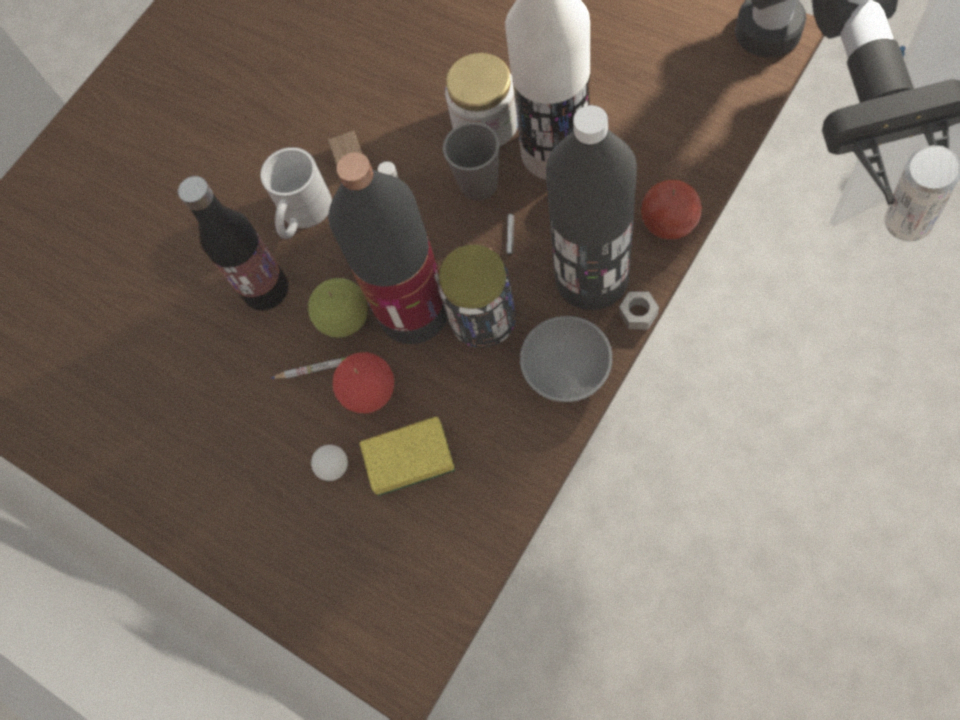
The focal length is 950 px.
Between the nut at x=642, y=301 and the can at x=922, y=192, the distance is 31cm.
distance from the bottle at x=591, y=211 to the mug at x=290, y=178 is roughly 47cm
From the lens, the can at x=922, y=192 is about 95cm away.
